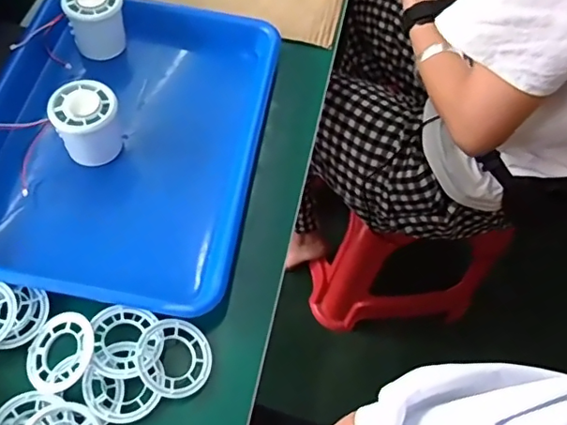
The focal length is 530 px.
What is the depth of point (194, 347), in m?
0.39
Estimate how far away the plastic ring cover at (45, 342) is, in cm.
39.3
